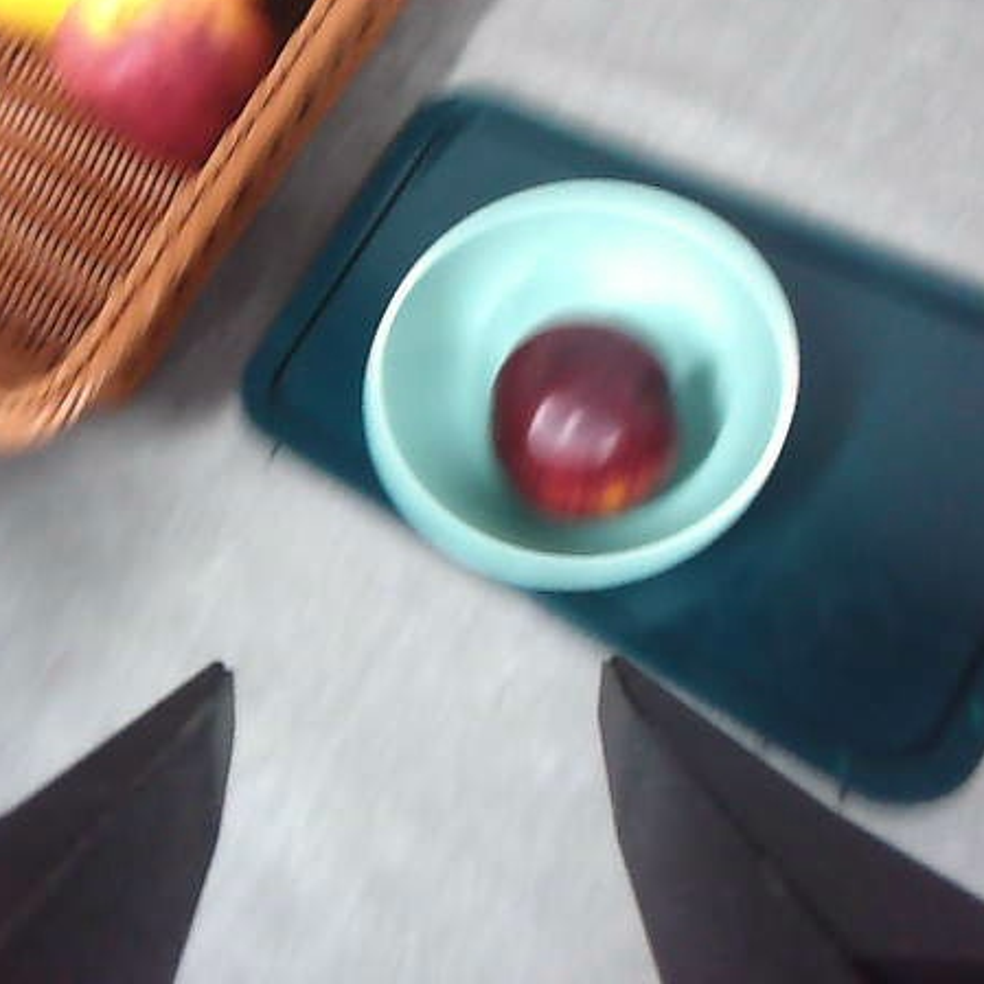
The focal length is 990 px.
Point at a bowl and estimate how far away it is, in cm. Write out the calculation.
Position in the image: (441, 371)
Opposite edges: (487, 574), (676, 196)
Span in the image = sqrt((676 - 487)^2 + (574 - 196)^2) = 423 px
True span ≈ 12.5 cm
Depth = focal length * true span / span in the image = 990 * 12.5 / 423 = 29.3 cm
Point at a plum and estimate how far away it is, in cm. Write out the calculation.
Position in the image: (579, 421)
Opposite edges: (585, 323), (585, 518)
Span in the image = 518 - 323 = 195 px
True span ≈ 5.8 cm
Depth = focal length * true span / span in the image = 990 * 5.8 / 195 = 29.4 cm
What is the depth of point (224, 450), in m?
0.37
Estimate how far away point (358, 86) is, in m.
0.40
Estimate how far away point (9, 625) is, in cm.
36.5
